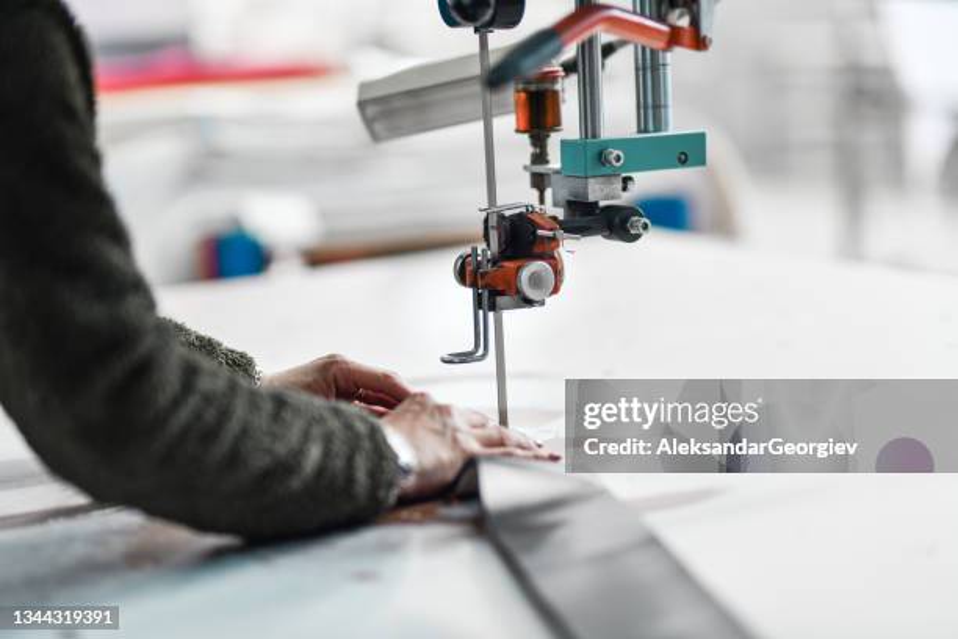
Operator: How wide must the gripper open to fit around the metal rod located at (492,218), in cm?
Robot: 1 cm.
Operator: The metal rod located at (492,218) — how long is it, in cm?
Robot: 40 cm.
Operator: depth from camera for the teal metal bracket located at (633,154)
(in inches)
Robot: 65 in.
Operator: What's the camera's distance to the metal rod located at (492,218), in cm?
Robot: 166 cm.
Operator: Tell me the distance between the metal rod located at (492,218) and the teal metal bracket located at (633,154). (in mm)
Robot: 146 mm.
